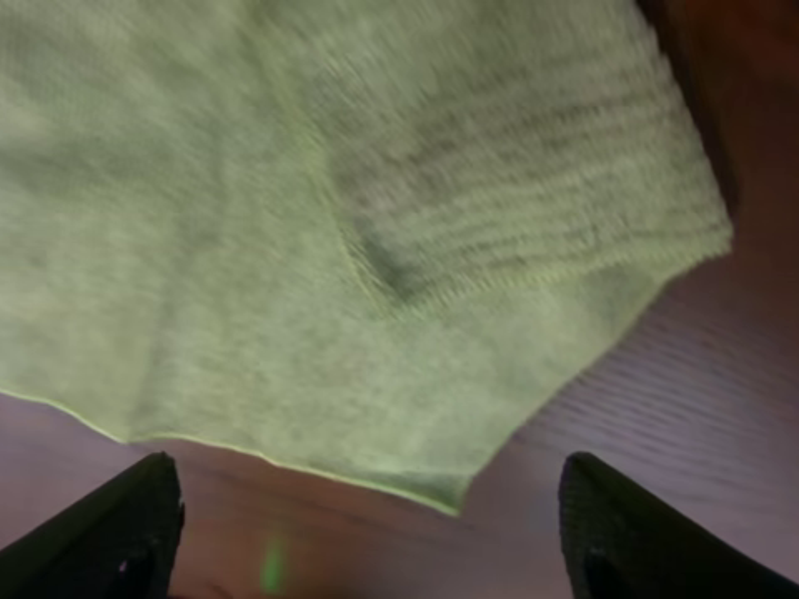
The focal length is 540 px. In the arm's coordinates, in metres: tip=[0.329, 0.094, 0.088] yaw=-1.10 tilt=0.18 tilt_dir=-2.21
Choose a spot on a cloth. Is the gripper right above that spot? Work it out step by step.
Cloth: at (275, 230)
Where the gripper would land: (337, 233)
Offset right in the image ≈ -0.020 m
Offset up in the image ≈ 0.002 m
Image right, in the arm's axes = (cos(yaw), sin(yaw)) = (cos(-1.10), sin(-1.10)) = (0.454, -0.891)
Image up, in the arm's axes = (-sin(yaw), cos(yaw)) = (0.891, 0.454)
Move = offset right · image right + offset up · image up = -0.020 · (0.454, -0.891) + 0.002 · (0.891, 0.454) = (-0.007, 0.019) m
New position = tip + move = (0.329, 0.094) + (-0.007, 0.019) = (0.322, 0.113) m
Length of the move = √((-0.007)² + 0.019²) = 0.02025 m
Lined up (within 0.02 m)? 0.02025 ≥ 0.02, so no
